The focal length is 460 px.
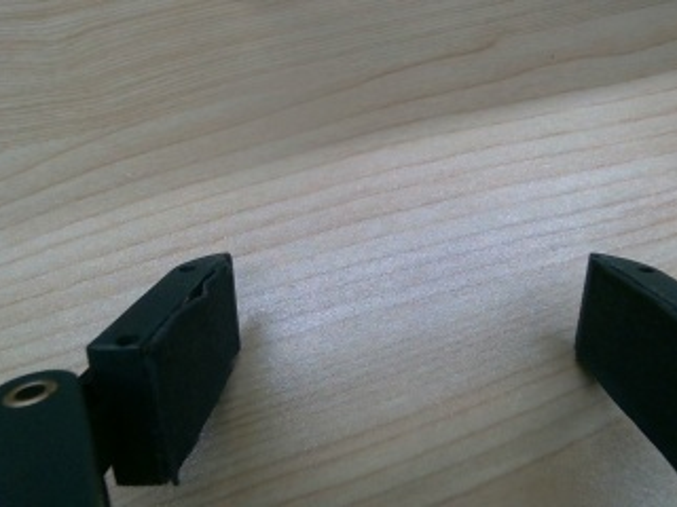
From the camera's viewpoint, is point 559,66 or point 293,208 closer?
point 293,208

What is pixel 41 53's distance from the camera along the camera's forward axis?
0.158 metres

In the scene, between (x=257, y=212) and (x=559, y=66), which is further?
(x=559, y=66)

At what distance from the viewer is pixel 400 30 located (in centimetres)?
15.6

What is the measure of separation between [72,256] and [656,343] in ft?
0.418

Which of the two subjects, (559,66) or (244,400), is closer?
(244,400)

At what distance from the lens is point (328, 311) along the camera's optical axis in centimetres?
10.9

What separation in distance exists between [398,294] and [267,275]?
32mm

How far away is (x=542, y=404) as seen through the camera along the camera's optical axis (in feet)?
0.314

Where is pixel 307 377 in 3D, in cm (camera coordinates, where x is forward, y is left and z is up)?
(10.1, 0.7, -2.7)

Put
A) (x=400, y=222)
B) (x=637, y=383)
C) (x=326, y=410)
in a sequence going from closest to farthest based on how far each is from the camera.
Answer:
(x=637, y=383) → (x=326, y=410) → (x=400, y=222)

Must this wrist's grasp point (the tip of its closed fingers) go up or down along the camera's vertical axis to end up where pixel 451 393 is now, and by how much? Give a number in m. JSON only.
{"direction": "down", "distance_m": 0.023}

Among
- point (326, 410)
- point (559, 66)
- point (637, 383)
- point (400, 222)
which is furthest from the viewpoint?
point (559, 66)

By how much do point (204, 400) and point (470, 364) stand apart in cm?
5.7

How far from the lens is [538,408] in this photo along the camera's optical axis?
0.313 ft

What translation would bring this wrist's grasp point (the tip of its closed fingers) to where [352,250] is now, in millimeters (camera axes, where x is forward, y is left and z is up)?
(3, 12, 8)

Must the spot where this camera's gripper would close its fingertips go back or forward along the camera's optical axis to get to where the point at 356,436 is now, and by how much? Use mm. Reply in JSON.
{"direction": "back", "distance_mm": 18}

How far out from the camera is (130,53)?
6.15 inches

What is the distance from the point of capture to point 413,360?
0.334ft

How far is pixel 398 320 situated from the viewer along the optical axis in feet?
0.349

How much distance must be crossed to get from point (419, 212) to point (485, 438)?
0.187 ft

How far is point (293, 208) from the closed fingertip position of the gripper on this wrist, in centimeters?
3.5

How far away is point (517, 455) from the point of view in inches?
3.59

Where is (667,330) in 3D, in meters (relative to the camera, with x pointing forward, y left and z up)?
(0.064, -0.048, -0.011)

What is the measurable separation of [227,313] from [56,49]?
13.1 cm

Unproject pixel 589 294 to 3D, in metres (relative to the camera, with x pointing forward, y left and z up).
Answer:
(0.084, -0.047, -0.008)

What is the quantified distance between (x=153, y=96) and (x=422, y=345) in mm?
112
